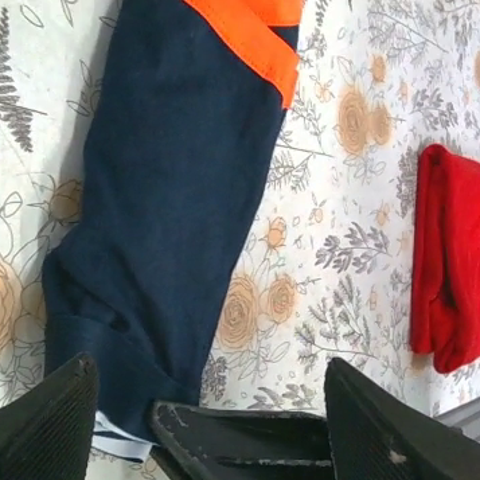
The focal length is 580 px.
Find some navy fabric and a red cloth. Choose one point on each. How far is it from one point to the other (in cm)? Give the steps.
Navy fabric: at (184, 128), depth ≈ 24.2 cm
Red cloth: at (469, 323), depth ≈ 47.6 cm
Gap in the image plane ≈ 23.9 cm
Depth gap = 47.6 - 24.2 = 23.4 cm
Distance = √(gap in the image plane² + depth gap²) = √(23.9² + 23.4²) = 33.4 cm
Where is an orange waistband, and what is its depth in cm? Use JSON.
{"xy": [245, 4], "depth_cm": 25.6}
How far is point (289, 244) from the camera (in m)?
0.345
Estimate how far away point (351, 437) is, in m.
0.123
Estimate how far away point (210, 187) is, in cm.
25.7
